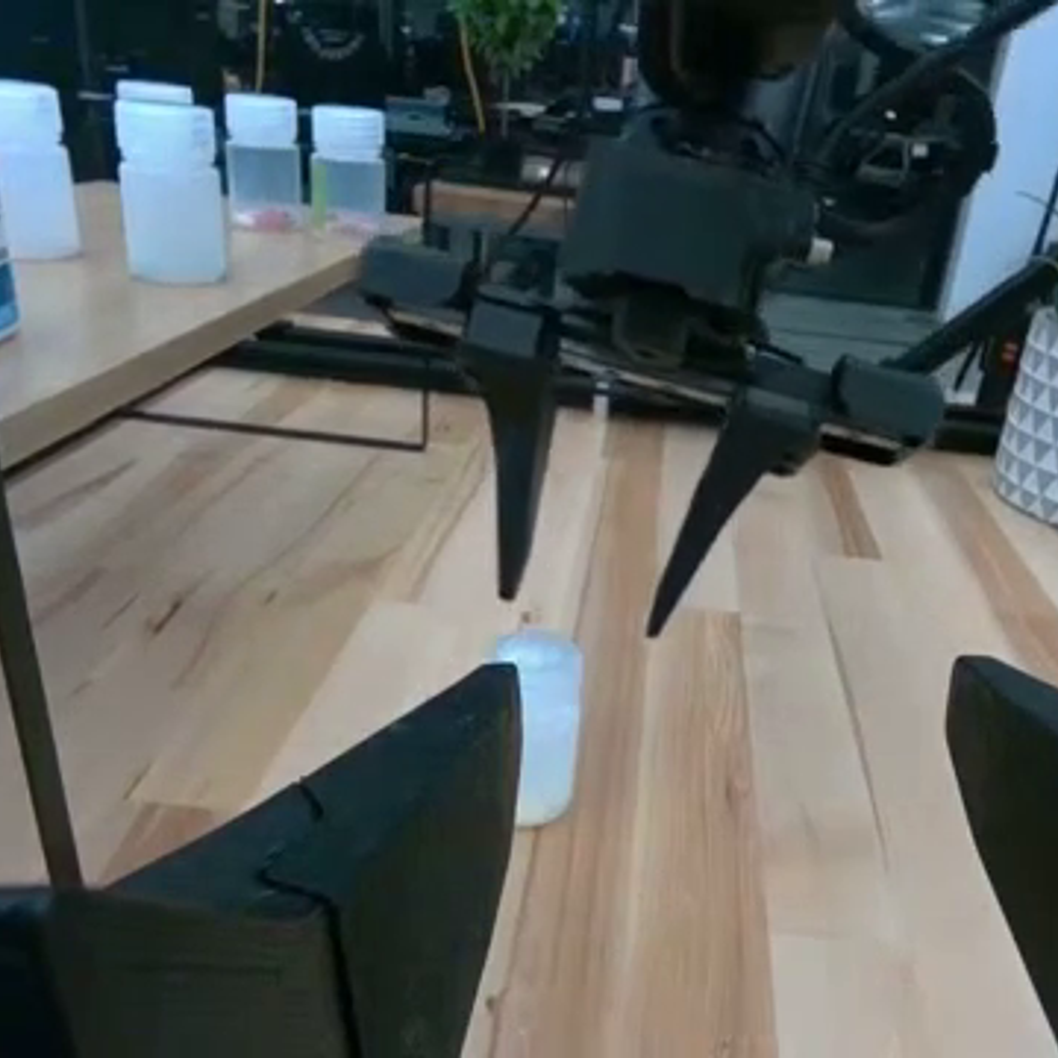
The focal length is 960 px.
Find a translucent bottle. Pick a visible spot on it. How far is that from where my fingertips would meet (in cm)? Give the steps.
Where the fingertips would meet: at (735, 705), depth ≈ 11.0 cm
Translucent bottle: at (263, 116), depth ≈ 42.8 cm
Ahead = object depth − fingertip depth = 42.8 − 11.0 = 31.8 cm
Right of the fingertips ≈ -18.4 cm
Down from the fingertips ≈ -21.1 cm
Total distance = √(ahead² + right² + down²) = √(31.8² + (-18.4)² + (-21.1)²) = 42.4 cm
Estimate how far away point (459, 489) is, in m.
0.579
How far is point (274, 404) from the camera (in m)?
0.676
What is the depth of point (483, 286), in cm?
28.9
